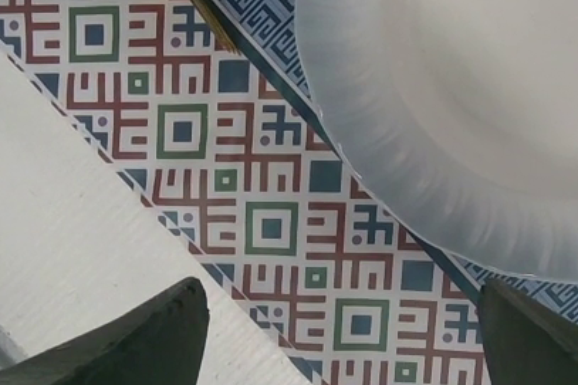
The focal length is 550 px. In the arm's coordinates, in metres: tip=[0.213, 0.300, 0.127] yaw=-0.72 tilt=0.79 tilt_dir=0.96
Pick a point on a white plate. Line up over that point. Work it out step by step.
White plate: pixel (553, 66)
Going straight down, the gripper lands at: (370, 240)
Error right in the image ≈ 0.076 m
Error up in the image ≈ 0.076 m
Image right, in the arm's axes = (cos(yaw), sin(yaw)) = (cos(-0.72), sin(-0.72)) = (0.752, -0.659)
Image up, in the arm's axes = (-sin(yaw), cos(yaw)) = (0.659, 0.752)
Move = error right × image right + error up × image up = 0.076 × (0.752, -0.659) + 0.076 × (0.659, 0.752) = (0.107, 0.007) m
Goal = tip + move = (0.213, 0.300) + (0.107, 0.007) = (0.320, 0.307) m
Length of the move = √(0.107² + 0.007²) = 0.107 m
Lined up before moving (within 0.02 m)? 0.107 ≥ 0.02, so no
